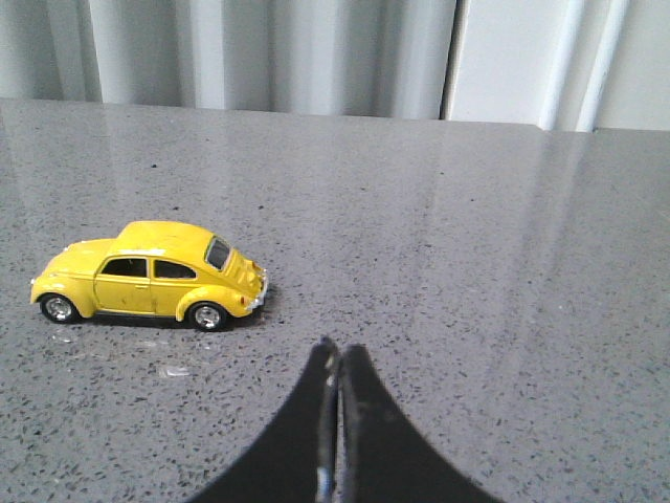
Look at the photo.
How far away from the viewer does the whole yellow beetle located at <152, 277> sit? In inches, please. Approximately 9.3 inches
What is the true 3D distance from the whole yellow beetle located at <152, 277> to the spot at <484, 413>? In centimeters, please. Approximately 15.6 centimeters
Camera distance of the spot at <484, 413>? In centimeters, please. Approximately 20.9 centimeters
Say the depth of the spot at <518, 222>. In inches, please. Approximately 15.0 inches
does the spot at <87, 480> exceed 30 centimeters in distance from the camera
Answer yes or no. No
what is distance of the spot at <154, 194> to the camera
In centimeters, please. Approximately 38.3 centimeters
